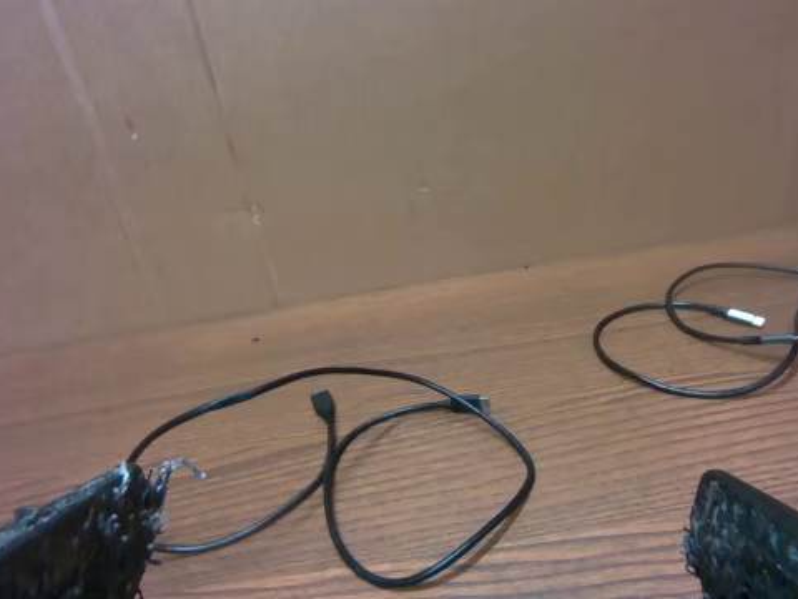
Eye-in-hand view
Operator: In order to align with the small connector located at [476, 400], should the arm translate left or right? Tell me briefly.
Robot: Right, judging by the image.
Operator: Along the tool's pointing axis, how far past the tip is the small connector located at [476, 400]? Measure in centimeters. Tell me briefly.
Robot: 26.9 centimeters forward.
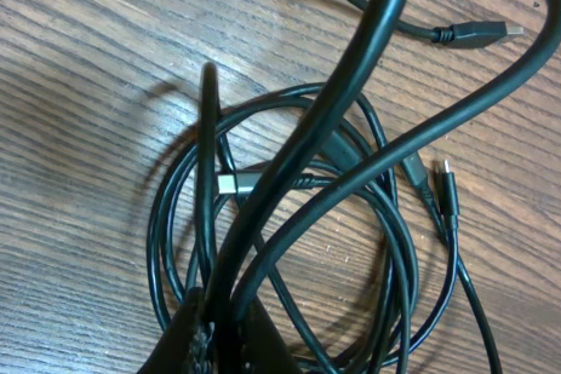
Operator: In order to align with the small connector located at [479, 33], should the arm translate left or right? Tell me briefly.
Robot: Right, judging by the image.
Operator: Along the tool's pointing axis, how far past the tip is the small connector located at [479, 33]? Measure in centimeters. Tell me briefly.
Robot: 14.9 centimeters forward.
